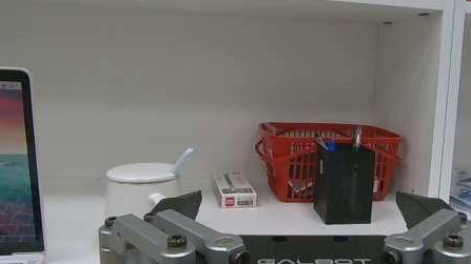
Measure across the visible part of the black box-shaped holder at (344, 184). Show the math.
True span ≈ 8.3 cm
Opposite edges: (316, 182), (372, 186)
Span in the image = √((372 − 316)² + (186 − 182)²) = 56 px
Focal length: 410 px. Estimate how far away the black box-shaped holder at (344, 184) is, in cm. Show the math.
Depth = focal length × true span / span in the image = 410 × 8.3 / 56 = 60.8 cm
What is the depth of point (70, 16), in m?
0.756
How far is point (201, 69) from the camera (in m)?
0.809
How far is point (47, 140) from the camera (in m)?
0.769
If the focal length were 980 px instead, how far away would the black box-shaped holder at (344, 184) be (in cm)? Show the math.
Depth = focal length × true span / span in the image = 980 × 8.3 / 56 = 145.3 cm
